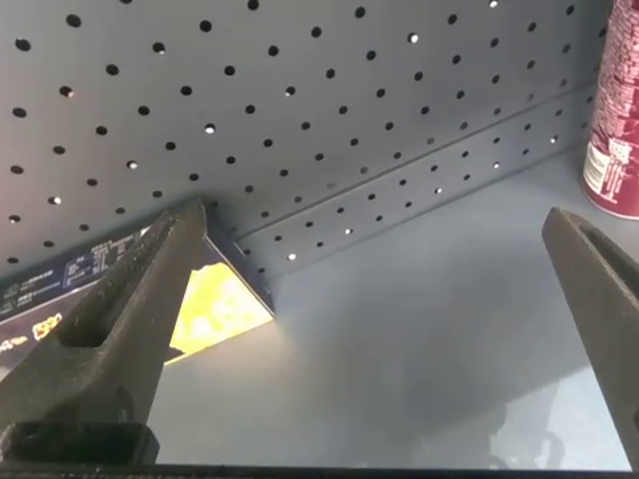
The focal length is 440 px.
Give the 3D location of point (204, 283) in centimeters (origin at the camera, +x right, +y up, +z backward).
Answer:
(-7.1, -2.7, -27.7)

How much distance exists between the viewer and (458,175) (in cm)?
32.9

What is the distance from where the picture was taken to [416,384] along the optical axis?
0.268 meters

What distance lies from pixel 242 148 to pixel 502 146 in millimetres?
190

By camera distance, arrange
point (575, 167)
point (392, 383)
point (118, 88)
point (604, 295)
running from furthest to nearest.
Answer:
point (575, 167) > point (392, 383) > point (118, 88) > point (604, 295)

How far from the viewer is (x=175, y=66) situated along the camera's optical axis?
0.724 ft

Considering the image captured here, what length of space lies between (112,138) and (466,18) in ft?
0.673

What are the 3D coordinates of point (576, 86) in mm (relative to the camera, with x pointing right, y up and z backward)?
(182, 108, -303)

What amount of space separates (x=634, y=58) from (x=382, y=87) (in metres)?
0.130

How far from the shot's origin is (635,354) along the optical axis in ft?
0.267

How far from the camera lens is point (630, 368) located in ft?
0.272

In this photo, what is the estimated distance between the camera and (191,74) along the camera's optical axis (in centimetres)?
22.6

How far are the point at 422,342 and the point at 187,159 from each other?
0.184m

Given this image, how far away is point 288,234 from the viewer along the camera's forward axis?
32.3 cm

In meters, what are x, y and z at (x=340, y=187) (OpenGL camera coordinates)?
(0.015, 0.036, -0.307)

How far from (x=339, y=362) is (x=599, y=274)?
0.216 m

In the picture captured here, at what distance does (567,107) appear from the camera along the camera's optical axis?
0.314 meters

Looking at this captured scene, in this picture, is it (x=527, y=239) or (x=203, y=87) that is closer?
(x=203, y=87)

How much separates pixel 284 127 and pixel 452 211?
15.4 centimetres

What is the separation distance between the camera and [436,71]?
26.5 centimetres

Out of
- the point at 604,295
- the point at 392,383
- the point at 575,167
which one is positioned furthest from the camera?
the point at 575,167

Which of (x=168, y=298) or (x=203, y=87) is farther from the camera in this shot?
(x=203, y=87)
